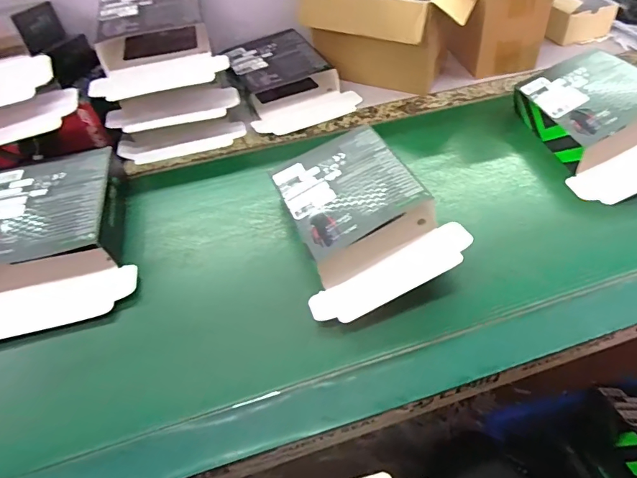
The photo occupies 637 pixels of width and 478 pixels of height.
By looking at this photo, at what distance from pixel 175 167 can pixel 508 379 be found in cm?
58.8

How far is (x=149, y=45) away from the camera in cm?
82.4

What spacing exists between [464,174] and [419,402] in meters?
0.355

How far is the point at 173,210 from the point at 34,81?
26.0 cm

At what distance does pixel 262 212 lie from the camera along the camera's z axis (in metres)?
0.643

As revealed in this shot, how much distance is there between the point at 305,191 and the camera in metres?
0.571

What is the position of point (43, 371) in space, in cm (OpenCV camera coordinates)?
(-31.3, 15.2, 55.2)

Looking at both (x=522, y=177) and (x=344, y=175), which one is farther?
(x=522, y=177)

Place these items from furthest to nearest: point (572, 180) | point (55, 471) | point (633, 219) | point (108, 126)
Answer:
point (108, 126) → point (572, 180) → point (633, 219) → point (55, 471)

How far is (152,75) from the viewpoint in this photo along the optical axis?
731 mm

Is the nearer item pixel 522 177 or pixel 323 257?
pixel 323 257

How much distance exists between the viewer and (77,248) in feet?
1.866

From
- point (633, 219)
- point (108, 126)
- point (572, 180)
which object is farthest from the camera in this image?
point (108, 126)

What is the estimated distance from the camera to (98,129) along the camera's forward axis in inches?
29.59

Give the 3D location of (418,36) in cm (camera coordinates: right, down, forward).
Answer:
(16.5, -32.9, 68.8)

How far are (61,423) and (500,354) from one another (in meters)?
0.505

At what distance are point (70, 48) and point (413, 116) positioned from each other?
573mm

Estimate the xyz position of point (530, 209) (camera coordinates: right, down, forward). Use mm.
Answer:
(307, -43, 599)

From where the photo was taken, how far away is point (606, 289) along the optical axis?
0.503 metres

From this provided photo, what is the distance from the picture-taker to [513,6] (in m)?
0.720

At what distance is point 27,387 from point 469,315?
1.726 ft

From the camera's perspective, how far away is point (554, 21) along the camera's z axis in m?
0.846

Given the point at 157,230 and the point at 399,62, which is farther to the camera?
the point at 399,62
